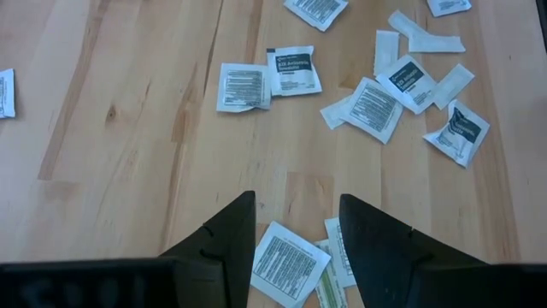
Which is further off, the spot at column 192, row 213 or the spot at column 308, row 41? spot at column 308, row 41
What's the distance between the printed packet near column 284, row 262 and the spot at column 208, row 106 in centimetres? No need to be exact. 16
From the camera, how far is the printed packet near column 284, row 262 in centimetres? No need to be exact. 23
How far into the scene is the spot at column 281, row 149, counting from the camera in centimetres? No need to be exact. 26
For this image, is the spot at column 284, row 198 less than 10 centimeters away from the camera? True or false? false
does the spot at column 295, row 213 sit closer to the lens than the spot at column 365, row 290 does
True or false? false
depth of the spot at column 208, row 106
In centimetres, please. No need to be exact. 27
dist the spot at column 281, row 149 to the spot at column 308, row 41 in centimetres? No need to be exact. 12
